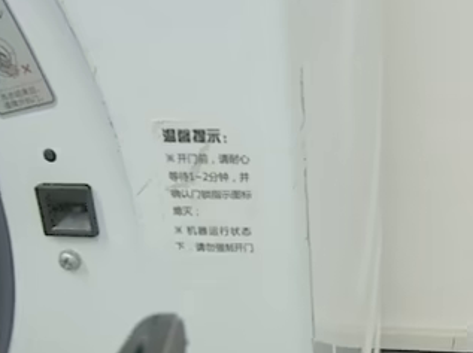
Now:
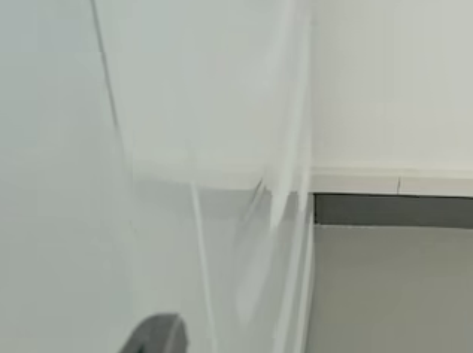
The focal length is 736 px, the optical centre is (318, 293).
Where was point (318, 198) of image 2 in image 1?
out of view
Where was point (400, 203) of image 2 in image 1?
out of view
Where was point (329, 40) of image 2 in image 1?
[393, 226]
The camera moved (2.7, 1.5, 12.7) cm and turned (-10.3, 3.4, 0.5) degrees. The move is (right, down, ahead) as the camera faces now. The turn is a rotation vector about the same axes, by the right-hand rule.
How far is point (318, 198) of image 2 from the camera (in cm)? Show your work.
In image 1: out of view, so can't triangulate
Depth by eye ≈ 86.6 cm
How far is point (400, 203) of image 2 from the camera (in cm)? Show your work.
In image 1: out of view, so can't triangulate
Depth by eye ≈ 86.6 cm
